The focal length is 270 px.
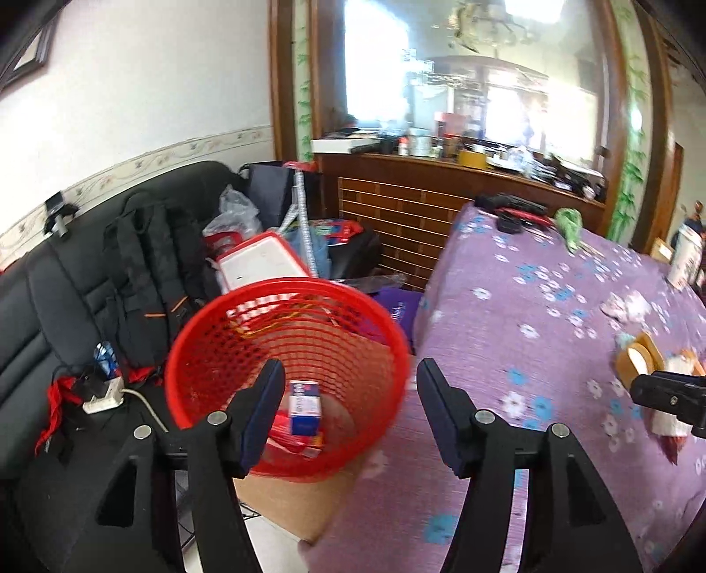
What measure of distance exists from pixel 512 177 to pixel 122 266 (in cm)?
118.5

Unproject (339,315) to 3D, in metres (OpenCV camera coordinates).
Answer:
(-0.013, 0.024, 0.291)

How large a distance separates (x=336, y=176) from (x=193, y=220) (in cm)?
67.2

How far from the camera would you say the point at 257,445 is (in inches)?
2.91

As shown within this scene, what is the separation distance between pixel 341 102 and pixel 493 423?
1.366 m

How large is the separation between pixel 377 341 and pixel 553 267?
1.270 feet

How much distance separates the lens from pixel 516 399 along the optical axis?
200mm

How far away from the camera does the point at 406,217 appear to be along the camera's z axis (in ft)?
3.300

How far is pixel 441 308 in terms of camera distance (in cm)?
31.6

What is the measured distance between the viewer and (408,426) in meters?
0.193

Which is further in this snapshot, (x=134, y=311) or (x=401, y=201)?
(x=401, y=201)

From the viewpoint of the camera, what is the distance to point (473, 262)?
397 millimetres

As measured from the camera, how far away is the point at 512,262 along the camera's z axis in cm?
40.6

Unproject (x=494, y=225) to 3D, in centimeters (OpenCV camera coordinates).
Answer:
(31.6, -15.1, 52.9)

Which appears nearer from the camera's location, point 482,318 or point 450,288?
point 482,318

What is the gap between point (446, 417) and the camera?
77mm

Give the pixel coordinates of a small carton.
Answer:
(305, 408)

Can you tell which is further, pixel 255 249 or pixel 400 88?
pixel 400 88
